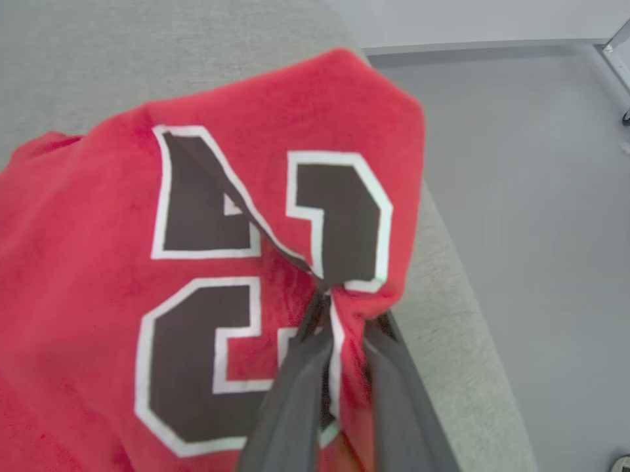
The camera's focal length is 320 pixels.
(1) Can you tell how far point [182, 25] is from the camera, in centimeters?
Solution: 26.4 centimeters
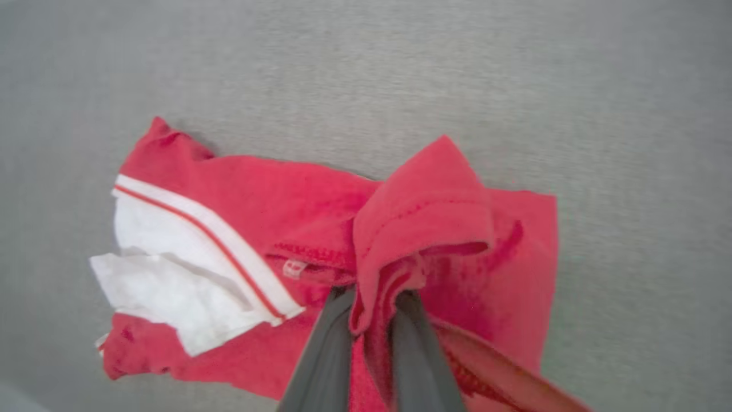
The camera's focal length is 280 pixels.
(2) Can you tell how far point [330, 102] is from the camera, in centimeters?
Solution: 22.2 centimeters
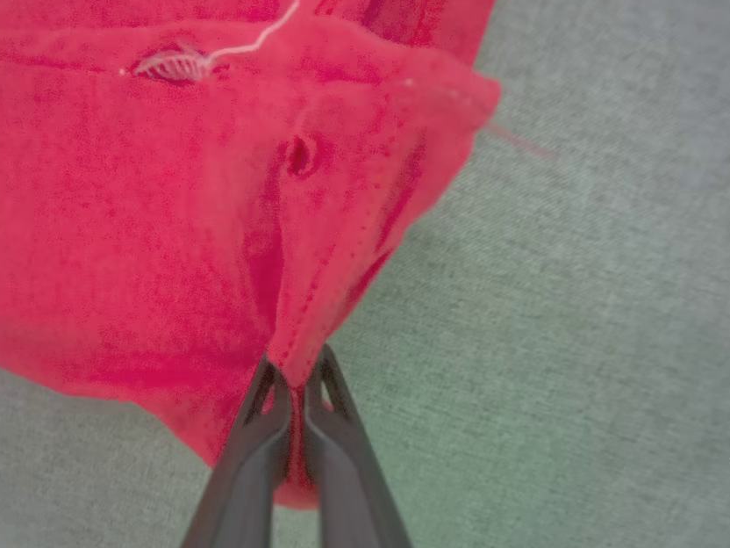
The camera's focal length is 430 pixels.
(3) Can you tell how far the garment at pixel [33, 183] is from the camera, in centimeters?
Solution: 10.3 centimeters
